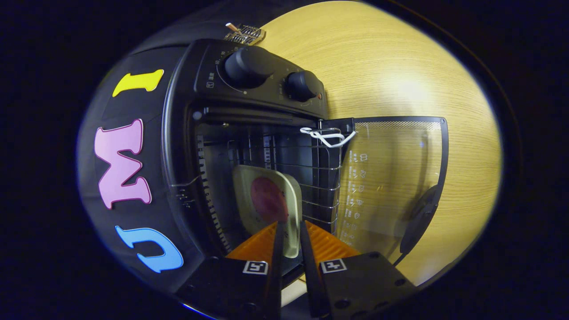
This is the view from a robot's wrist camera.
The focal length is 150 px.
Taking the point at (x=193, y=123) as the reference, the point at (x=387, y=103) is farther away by 78mm.
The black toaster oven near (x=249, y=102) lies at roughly 90mm from the camera.
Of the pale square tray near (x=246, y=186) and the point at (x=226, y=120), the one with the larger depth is the pale square tray near (x=246, y=186).
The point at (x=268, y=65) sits 82mm from the camera.
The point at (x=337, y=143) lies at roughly 144mm from the camera.
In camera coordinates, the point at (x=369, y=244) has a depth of 188mm.
